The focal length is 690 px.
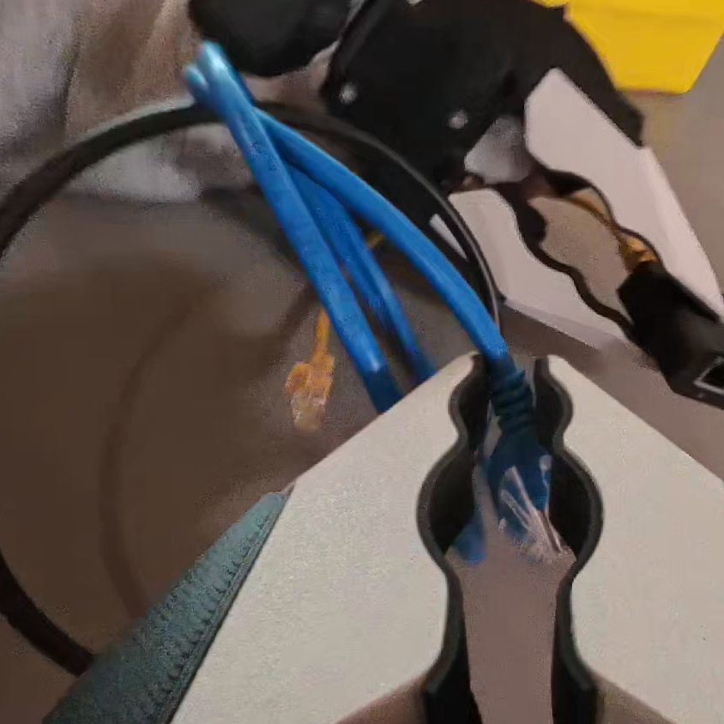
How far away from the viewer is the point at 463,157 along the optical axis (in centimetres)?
25.6

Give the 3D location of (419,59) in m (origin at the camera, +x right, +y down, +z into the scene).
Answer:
(0.024, -0.102, 0.248)

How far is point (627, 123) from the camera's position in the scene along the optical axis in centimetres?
22.3

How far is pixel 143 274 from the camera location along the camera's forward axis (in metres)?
0.324

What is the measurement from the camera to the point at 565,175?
0.771 ft

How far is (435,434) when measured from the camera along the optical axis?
0.108m

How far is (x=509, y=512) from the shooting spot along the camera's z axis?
166 mm

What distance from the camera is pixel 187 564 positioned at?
240 millimetres

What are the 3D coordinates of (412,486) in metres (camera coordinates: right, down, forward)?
(0.008, 0.018, 0.097)

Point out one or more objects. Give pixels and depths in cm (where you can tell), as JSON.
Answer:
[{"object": "blue cord", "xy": [332, 223]}, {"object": "loose yellow plug", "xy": [308, 379], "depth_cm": 27.4}]

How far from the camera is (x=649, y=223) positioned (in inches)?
8.76
